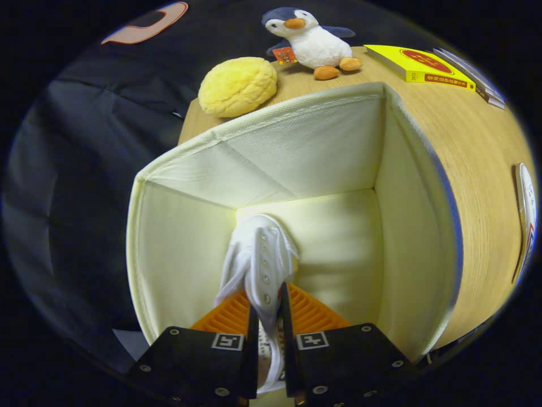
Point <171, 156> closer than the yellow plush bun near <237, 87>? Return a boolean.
True
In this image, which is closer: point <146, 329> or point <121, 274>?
It's point <146, 329>.
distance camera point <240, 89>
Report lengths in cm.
I'd estimate 25.3 cm.
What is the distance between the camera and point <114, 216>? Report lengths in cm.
Roughly 54.7 cm.
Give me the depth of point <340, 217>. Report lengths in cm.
Close to 20.4 cm.
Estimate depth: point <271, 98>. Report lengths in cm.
Point <271, 98> sits about 31.8 cm away.
